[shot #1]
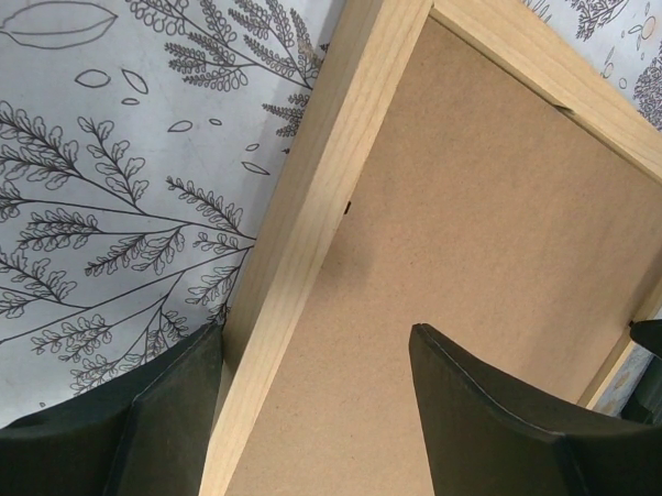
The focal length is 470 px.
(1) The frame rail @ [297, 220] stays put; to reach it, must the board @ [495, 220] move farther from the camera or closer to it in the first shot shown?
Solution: closer
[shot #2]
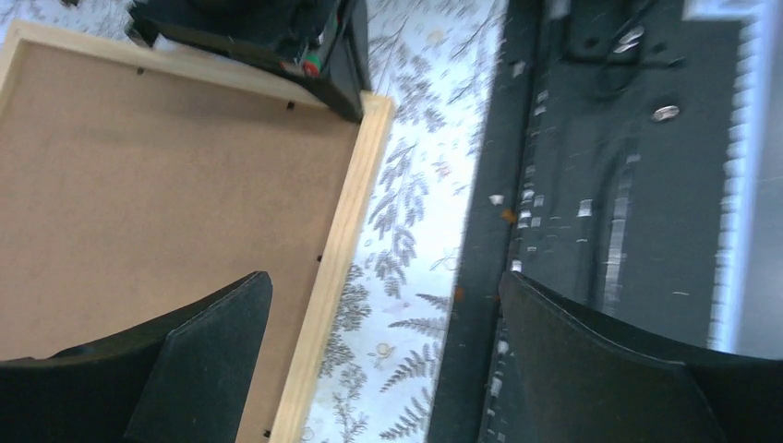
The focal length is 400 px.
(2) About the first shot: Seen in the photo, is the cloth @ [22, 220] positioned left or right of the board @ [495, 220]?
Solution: left
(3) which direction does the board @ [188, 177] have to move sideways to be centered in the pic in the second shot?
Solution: right
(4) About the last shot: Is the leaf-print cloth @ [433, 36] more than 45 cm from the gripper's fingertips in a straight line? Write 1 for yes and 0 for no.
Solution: 0
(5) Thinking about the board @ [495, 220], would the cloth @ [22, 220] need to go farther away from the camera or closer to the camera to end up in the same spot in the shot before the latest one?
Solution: farther
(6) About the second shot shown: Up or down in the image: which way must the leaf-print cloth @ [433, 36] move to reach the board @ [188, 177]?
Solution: down
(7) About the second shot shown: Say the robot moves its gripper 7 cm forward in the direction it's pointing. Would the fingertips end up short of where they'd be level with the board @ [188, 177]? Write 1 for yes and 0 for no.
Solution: 1
